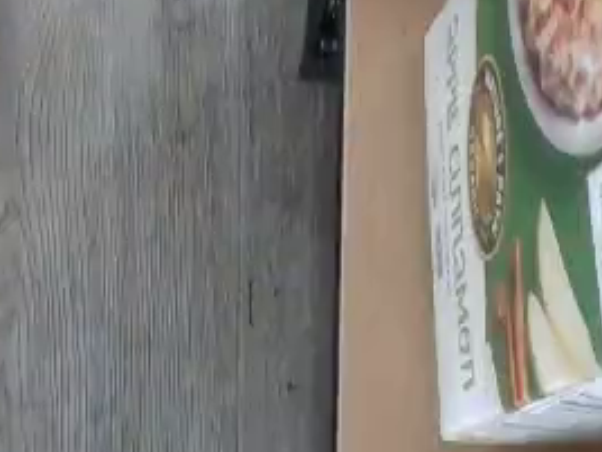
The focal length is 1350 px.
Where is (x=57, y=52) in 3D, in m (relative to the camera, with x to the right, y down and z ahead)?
(-0.090, -0.064, 0.506)

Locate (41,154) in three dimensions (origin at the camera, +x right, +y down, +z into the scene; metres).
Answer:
(-0.095, -0.026, 0.495)

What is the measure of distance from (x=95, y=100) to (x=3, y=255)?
6.7 centimetres

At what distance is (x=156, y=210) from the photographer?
0.493 m

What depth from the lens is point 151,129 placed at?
501mm

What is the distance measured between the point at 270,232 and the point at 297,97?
5.3 centimetres

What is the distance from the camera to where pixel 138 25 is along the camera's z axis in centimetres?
51.1

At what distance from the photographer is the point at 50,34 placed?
507 mm

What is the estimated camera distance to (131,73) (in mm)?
506

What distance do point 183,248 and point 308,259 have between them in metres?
0.046

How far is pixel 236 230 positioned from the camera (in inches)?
19.42

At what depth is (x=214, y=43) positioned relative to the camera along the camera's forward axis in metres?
0.511

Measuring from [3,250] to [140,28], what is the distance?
0.323 feet

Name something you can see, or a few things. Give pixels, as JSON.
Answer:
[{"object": "bottom shelf", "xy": [385, 423]}]

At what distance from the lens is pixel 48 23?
1.668ft
